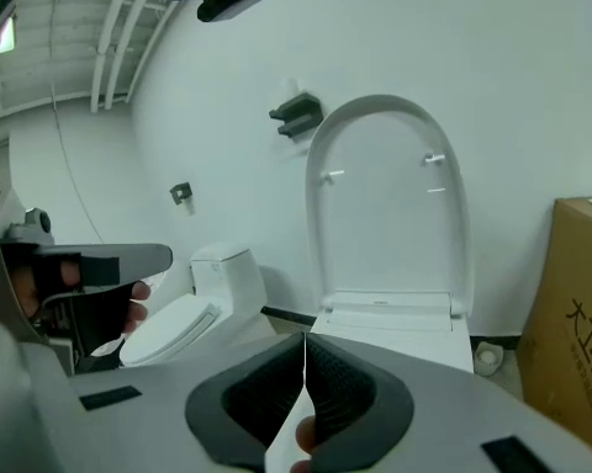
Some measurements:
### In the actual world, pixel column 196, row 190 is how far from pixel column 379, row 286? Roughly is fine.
roughly 1255 mm

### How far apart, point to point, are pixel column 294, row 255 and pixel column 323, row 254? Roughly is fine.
roughly 417 mm

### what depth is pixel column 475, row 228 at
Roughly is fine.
roughly 426 mm

